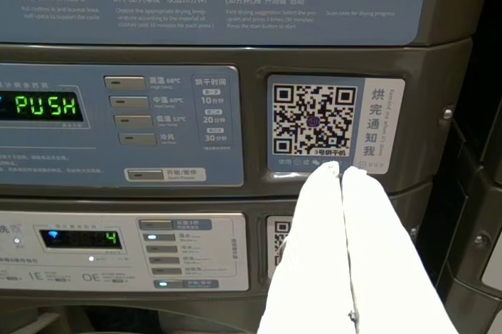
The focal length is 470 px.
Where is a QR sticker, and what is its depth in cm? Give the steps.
Pixel: (314, 109)
Opposite edges: (273, 119), (353, 121)
Span in the image = sqrt((353 - 273)^2 + (121 - 119)^2) = 80 px
True span ≈ 6.1 cm
Depth = focal length * true span / span in the image = 470 * 6.1 / 80 = 35.8 cm
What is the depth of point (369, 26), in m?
0.308
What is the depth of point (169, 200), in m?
0.392
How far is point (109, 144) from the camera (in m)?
0.351
